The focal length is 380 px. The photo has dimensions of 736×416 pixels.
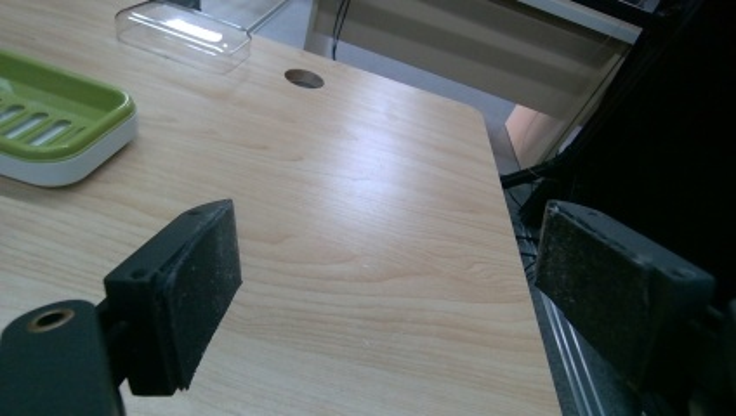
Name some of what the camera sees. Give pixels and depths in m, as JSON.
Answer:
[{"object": "soap dish", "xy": [54, 130], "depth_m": 0.272}, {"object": "lid", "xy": [186, 32], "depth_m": 0.417}]

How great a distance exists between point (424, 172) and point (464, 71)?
1006 mm

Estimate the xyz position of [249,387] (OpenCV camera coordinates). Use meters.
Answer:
(-0.060, 0.091, 0.189)

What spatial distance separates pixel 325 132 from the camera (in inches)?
14.96

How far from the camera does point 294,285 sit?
24.1cm

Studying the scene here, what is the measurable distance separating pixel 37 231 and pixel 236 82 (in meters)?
0.246

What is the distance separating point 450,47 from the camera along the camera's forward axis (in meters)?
1.207

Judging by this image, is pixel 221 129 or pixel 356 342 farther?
pixel 221 129

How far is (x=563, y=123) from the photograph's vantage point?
1361mm

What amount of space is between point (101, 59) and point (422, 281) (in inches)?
14.80

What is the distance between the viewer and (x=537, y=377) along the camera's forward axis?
239 mm

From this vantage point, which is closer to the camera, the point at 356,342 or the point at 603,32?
the point at 356,342

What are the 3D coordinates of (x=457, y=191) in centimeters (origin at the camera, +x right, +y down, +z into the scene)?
(8.7, -1.6, 36.6)

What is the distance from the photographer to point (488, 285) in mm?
286

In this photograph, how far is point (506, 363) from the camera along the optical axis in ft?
0.788

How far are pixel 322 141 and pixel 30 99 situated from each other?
0.753ft

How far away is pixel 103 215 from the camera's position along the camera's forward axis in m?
0.241

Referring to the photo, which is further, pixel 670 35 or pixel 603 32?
pixel 603 32
